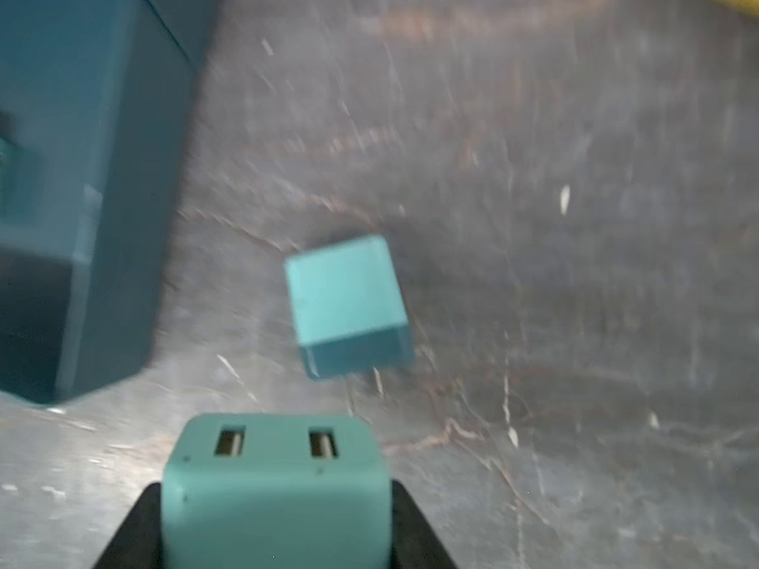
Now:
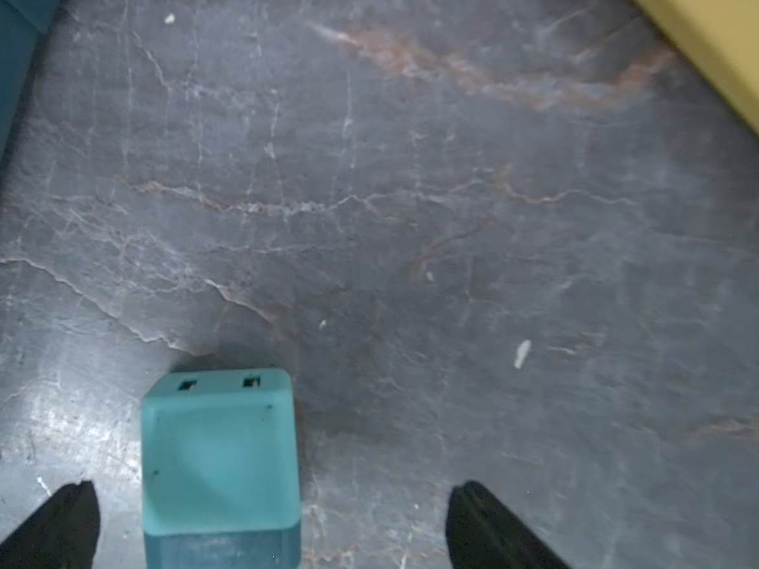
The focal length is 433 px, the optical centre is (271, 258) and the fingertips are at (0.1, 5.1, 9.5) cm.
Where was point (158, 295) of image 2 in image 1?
[284, 216]
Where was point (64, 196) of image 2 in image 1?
[216, 166]
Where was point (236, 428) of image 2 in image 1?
[351, 267]
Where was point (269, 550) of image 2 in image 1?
[389, 346]
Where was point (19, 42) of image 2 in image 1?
[187, 75]
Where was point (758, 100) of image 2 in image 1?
out of view
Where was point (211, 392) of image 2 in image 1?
[331, 249]
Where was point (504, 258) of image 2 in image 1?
[531, 133]
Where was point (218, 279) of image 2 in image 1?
[322, 197]
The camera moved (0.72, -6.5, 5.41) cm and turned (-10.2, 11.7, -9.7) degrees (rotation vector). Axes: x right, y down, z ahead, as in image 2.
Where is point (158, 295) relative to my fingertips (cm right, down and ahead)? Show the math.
Match in image 1: (284, 216)
Lens distortion: small
Corrected for the turn = (284, 216) rotated by (10.2, -11.7, 9.7) degrees = (208, 130)
Parallax in y = 130 - 295 = -165 px
Pixels from centre = 130 - 258 = -128 px
Depth = (focal length × move down - pixels from centre × move ahead) / parallax = (433 × (-6.5) - (-128) × 5.41) / (-165) = (-2814.5 - (-692.48)) / (-165) = -2122.02 / (-165) = 12.9 cm
Right of the camera = (x - centre x) × depth / focal length = (158 - 271) × 12.9 / 433 = -3.4 cm
Down from the camera = (y - centre y) × depth / focal length = (295 - 258) × 12.9 / 433 = 1.1 cm
From the fingertips = (right, down, depth) - fingertips = (-3.4, 1.1, 12.9) - (0.1, 5.1, 9.5) = (-3.5, -4.0, 3.4) cm
Would the fingertips close on that exact spot? no
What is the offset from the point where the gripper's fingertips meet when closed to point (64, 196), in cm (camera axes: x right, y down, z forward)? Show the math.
Match in image 1: (216, 166)
Lens distortion: small
Corrected for the turn = (216, 166) rotated by (10.2, -11.7, 9.7) degrees = (142, 58)
Parallax in y = 58 - 196 = -138 px
Pixels from centre = 58 - 258 = -200 px
Depth = (focal length × move down - pixels from centre × move ahead) / parallax = (433 × (-6.5) - (-200) × 5.41) / (-138) = (-2814.5 - (-1082)) / (-138) = -1732.5 / (-138) = 12.6 cm
Right of the camera = (x - centre x) × depth / focal length = (64 - 271) × 12.6 / 433 = -6.0 cm
Down from the camera = (y - centre y) × depth / focal length = (196 - 258) × 12.6 / 433 = -1.8 cm
From the fingertips = (right, down, depth) - fingertips = (-6.0, -1.8, 12.6) - (0.1, 5.1, 9.5) = (-6.1, -6.9, 3.1) cm
Would the fingertips close on that exact spot? no
